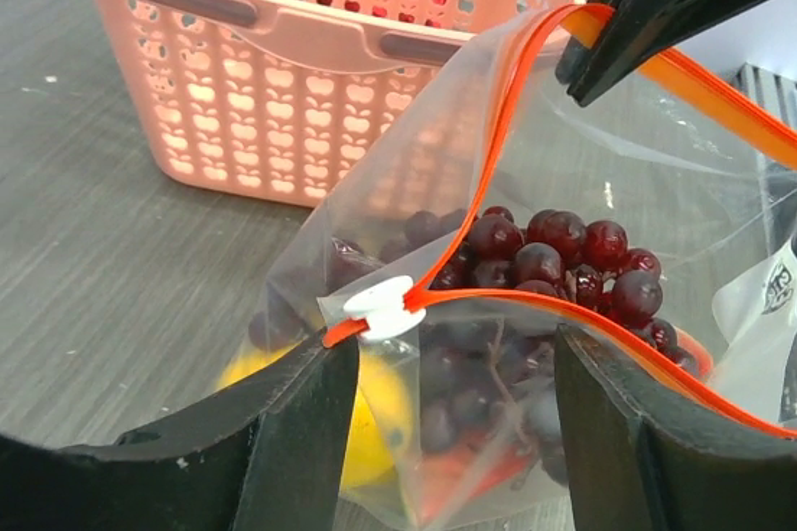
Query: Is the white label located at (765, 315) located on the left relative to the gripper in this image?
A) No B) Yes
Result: A) No
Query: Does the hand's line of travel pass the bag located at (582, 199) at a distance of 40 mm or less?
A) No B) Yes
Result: A) No
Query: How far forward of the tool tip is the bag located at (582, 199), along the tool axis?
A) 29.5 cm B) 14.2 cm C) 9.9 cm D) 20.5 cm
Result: C) 9.9 cm
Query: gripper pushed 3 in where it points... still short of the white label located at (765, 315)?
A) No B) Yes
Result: A) No
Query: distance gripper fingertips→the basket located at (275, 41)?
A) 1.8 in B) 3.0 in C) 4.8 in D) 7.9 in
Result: D) 7.9 in
